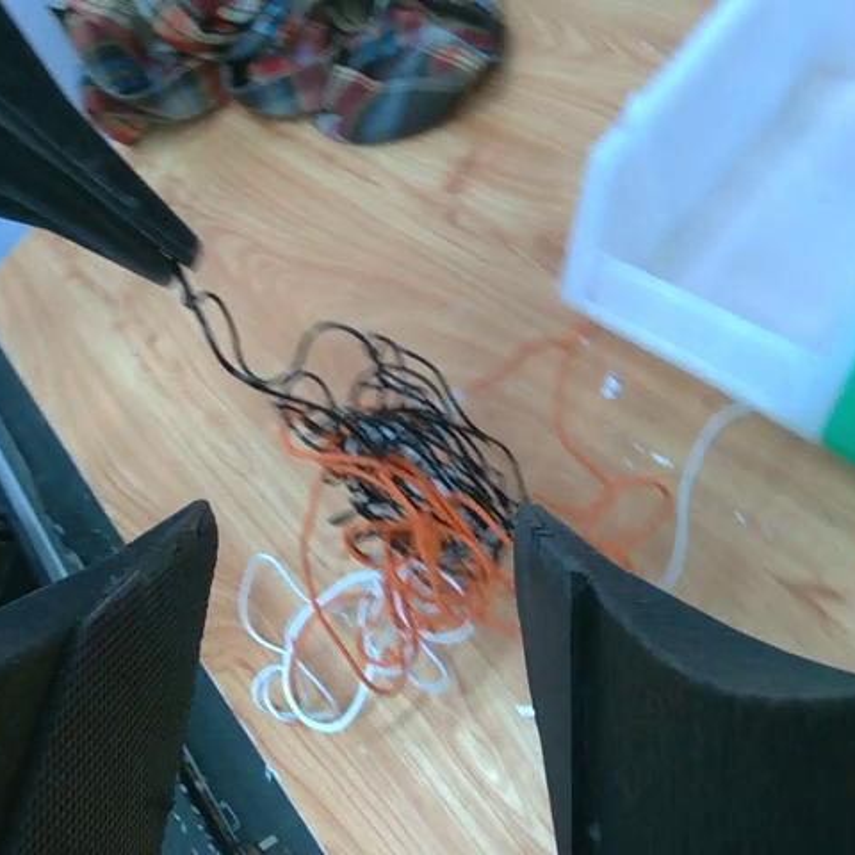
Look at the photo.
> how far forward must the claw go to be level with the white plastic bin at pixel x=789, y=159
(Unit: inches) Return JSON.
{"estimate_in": 9.2}
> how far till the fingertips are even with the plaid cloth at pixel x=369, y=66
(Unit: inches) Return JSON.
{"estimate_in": 15.7}
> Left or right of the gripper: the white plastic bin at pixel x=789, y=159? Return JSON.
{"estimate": "right"}
